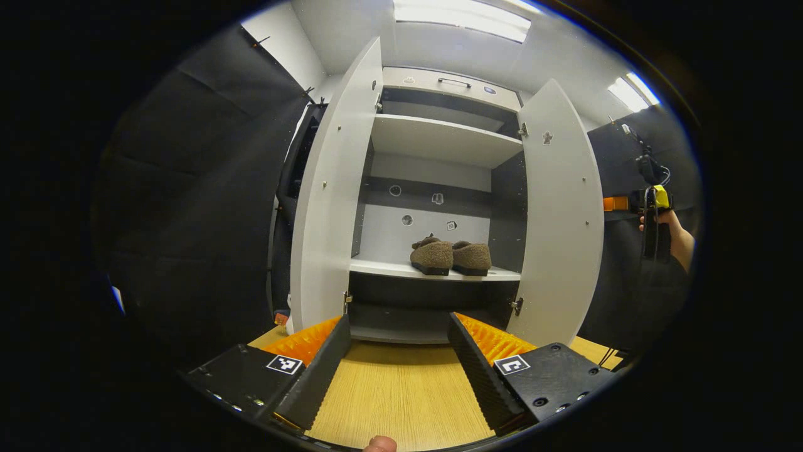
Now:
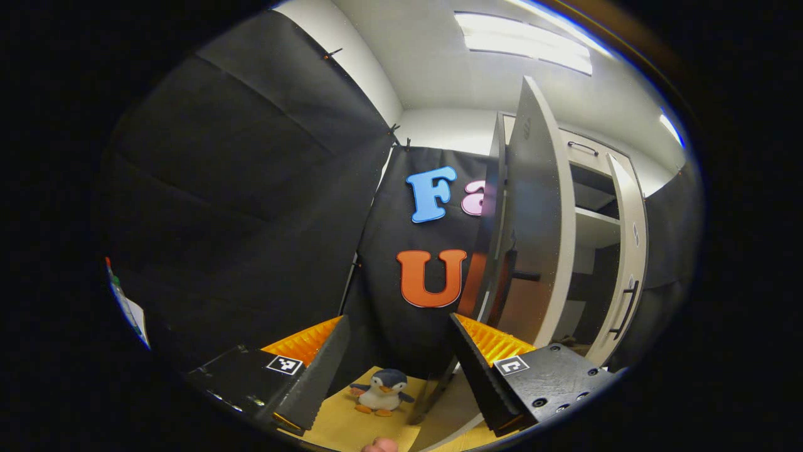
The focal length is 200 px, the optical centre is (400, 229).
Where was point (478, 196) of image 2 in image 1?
hidden
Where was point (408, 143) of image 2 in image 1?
[321, 101]
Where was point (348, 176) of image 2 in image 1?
[264, 133]
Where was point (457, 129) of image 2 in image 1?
hidden
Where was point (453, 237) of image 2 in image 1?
hidden
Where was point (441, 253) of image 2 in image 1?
hidden
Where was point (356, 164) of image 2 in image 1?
[271, 123]
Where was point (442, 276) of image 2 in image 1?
hidden
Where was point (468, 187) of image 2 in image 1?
hidden
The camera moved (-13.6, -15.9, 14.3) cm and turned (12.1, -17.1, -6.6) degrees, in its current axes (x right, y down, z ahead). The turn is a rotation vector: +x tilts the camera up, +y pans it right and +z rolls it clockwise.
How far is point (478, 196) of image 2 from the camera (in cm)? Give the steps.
Match in image 1: hidden, so can't triangulate
Estimated depth ≈ 99.4 cm
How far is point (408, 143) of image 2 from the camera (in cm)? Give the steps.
Match in image 1: (321, 101)
Lens distortion: too large to triangulate
Estimated depth ≈ 122.5 cm
